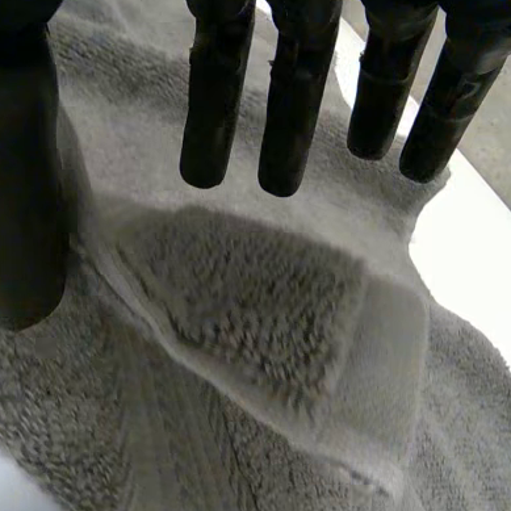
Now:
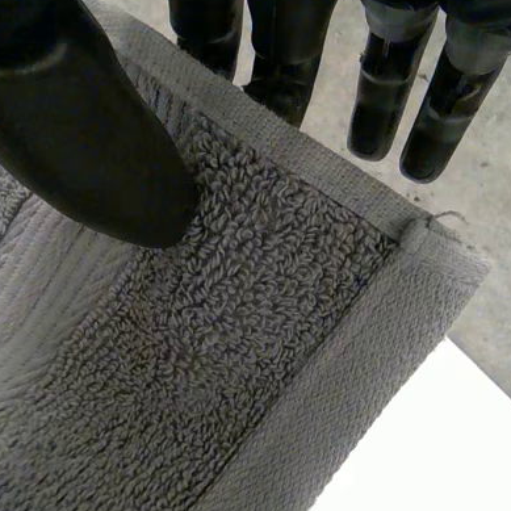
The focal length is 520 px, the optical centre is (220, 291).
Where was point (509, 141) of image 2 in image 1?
out of view
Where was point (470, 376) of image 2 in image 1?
out of view
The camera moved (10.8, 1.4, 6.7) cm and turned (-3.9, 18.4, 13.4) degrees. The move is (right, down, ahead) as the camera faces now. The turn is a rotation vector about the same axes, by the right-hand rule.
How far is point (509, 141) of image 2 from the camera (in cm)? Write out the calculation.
Same point in image 1: out of view, so can't triangulate
Estimated depth ≈ 46.5 cm
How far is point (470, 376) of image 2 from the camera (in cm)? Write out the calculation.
Same point in image 1: out of view, so can't triangulate
Estimated depth ≈ 47.6 cm
